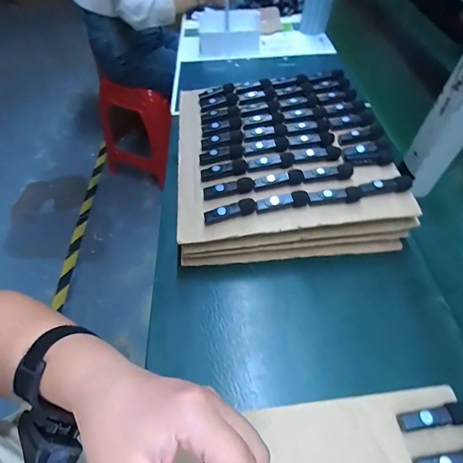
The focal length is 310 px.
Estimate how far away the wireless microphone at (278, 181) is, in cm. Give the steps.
Edges: (254, 185), (303, 175)
Real size across the view ~ 6.7 cm
Size in the image = sqrt((303 - 254)**2 + (185 - 175)**2) = 50 px
Distance = focal length * real size / size in the image = 310 * 6.7 / 50 = 41.5 cm
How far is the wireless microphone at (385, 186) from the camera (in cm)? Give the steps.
Edges: (360, 191), (412, 182)
Real size across the view ~ 6.5 cm
Size in the image = sqrt((412 - 360)**2 + (191 - 182)**2) = 53 px
Distance = focal length * real size / size in the image = 310 * 6.5 / 53 = 38.0 cm
